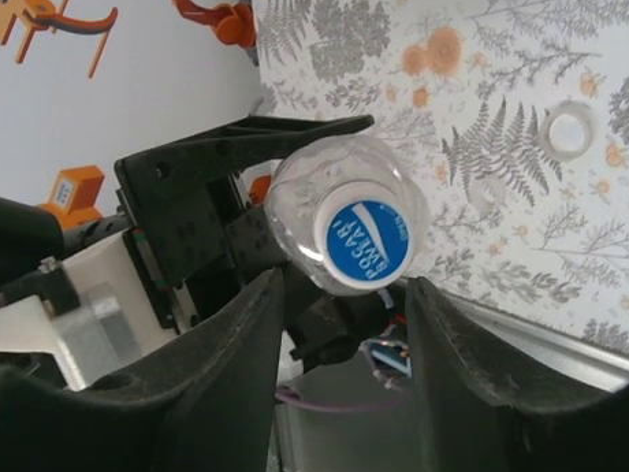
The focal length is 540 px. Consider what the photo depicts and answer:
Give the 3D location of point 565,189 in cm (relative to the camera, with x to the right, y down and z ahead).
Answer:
(21.2, -3.9, 43.9)

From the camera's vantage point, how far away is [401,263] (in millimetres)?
160

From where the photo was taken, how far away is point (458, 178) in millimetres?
534

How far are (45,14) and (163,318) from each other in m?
0.609

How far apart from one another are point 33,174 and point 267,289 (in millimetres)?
699

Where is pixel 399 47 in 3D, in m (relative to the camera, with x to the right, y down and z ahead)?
(0.091, -0.200, 0.556)

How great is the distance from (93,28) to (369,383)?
0.619 m

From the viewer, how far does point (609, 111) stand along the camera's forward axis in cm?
39.1

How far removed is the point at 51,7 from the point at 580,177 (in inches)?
26.21

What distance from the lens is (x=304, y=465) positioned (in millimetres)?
1020

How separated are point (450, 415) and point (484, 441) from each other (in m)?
0.021

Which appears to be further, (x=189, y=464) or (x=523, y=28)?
(x=523, y=28)

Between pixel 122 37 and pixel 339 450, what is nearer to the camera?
pixel 122 37

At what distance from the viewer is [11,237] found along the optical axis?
267 millimetres

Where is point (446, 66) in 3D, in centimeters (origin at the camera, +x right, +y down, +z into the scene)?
(12.9, -16.6, 51.2)

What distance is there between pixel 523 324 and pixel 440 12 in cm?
31.2

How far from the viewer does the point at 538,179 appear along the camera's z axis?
45.9 centimetres

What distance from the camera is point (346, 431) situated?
85.9 cm

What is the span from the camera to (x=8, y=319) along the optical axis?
194 millimetres

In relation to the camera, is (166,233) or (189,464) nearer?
(189,464)

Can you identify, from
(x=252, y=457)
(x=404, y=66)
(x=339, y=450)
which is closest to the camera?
(x=252, y=457)

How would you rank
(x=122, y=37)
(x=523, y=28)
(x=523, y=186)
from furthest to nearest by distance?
(x=122, y=37), (x=523, y=186), (x=523, y=28)

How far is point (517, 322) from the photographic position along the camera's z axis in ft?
1.701
